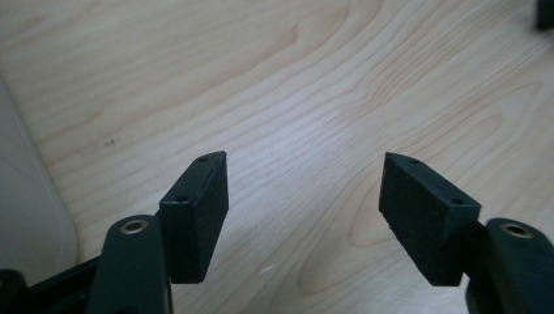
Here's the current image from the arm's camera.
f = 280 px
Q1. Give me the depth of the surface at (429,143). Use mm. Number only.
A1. 154

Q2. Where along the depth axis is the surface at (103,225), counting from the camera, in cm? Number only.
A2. 11.8

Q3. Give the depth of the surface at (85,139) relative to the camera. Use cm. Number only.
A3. 13.8

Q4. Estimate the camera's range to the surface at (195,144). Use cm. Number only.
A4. 14.1

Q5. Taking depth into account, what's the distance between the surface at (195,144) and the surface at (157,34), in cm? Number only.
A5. 8.9

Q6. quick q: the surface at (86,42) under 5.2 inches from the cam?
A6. No

